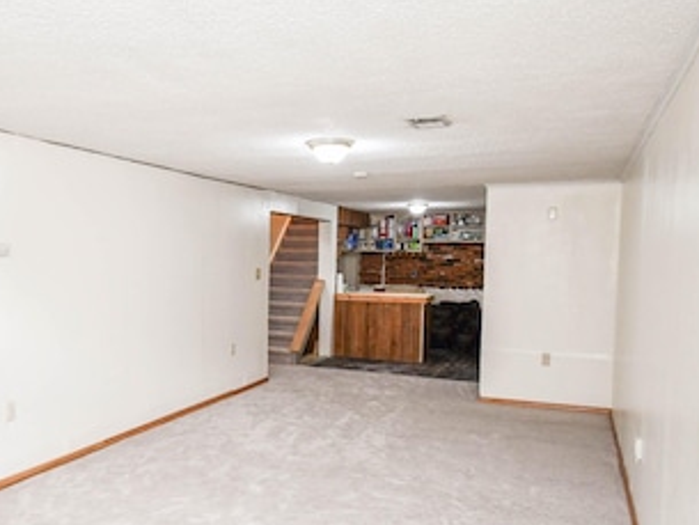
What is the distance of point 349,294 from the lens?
947 cm

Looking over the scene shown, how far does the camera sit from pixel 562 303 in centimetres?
684

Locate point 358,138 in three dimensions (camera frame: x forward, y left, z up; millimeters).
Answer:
(4132, -24, 740)

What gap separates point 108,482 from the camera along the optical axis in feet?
13.0

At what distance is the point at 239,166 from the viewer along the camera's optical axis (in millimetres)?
5307

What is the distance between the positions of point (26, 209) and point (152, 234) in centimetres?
139

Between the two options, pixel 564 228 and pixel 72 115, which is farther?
pixel 564 228

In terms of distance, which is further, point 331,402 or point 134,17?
point 331,402

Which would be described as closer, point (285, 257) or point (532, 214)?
point (532, 214)

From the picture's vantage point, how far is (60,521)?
331 cm

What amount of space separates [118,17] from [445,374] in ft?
22.8

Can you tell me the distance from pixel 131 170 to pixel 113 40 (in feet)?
9.59

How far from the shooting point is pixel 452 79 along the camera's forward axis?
285 cm

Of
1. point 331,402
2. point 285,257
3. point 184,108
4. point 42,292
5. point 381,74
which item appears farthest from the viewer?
point 285,257

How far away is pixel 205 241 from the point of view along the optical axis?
20.0ft

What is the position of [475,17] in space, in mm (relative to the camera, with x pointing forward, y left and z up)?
(2172, -359, 741)

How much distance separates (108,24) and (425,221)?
32.9 ft

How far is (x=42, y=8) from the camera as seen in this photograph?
6.21 ft

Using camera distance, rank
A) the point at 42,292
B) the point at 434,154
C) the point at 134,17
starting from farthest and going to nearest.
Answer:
the point at 434,154, the point at 42,292, the point at 134,17

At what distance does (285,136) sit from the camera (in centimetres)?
403

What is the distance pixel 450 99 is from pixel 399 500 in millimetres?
2303

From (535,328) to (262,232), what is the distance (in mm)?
2924

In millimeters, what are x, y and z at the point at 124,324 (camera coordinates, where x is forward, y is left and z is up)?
(4938, 1747, -479)
